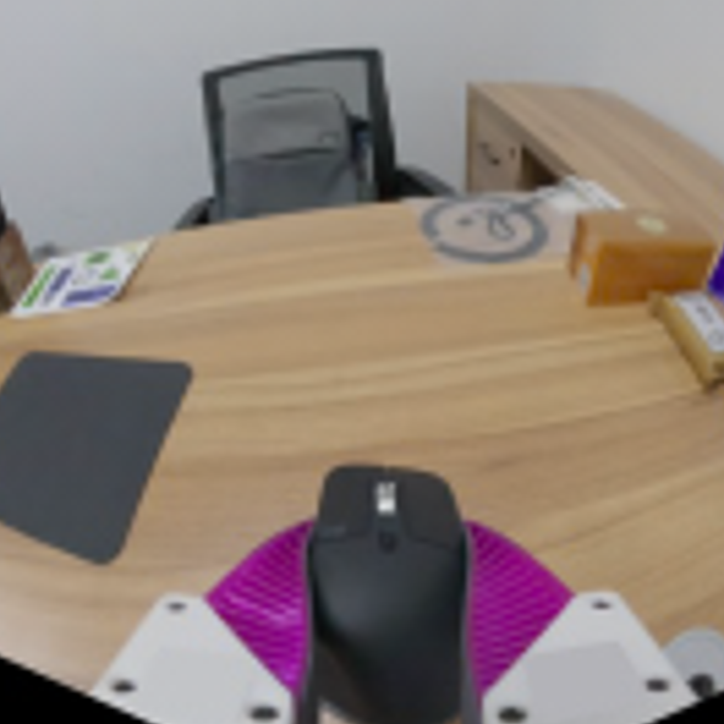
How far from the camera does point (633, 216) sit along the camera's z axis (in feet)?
1.419

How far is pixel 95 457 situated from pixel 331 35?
1531 mm

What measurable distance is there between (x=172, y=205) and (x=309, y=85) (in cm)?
96.7

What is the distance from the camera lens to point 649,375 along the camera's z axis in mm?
380

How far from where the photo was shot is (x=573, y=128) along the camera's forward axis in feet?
2.859

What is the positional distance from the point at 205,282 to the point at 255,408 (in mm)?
211

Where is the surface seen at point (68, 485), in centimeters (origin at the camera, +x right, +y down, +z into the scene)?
(-25.2, 10.5, 34.2)

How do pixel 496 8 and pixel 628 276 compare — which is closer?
pixel 628 276

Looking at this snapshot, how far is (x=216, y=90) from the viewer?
3.094 ft

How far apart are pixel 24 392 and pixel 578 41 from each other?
181.9 cm

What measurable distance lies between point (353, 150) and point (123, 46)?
110.9 centimetres

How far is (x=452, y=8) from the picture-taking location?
1.285m

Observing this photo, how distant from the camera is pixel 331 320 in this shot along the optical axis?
0.466 metres

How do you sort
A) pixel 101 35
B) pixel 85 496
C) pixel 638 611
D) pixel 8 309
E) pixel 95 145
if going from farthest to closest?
pixel 95 145 → pixel 101 35 → pixel 8 309 → pixel 85 496 → pixel 638 611

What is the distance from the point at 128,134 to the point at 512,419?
1.743 m

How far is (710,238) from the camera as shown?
405mm

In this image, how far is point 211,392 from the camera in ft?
1.343

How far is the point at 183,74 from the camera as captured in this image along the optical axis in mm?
1370

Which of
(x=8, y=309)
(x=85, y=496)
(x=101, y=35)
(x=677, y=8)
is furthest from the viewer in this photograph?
(x=101, y=35)

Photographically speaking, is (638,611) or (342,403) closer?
(638,611)

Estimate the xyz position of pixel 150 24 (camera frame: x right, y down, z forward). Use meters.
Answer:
(-0.758, -1.140, 1.213)

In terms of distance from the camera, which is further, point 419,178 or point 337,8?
point 337,8

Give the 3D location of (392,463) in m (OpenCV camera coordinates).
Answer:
(0.021, 0.074, 0.346)
